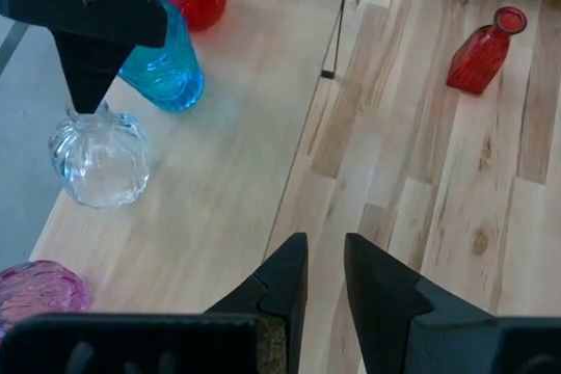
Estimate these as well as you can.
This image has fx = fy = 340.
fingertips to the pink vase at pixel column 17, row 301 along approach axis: 0.087 meters
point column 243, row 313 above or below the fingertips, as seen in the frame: below
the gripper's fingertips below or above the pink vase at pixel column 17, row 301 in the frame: above
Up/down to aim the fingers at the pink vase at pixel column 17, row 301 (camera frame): down
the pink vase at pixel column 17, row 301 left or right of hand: left
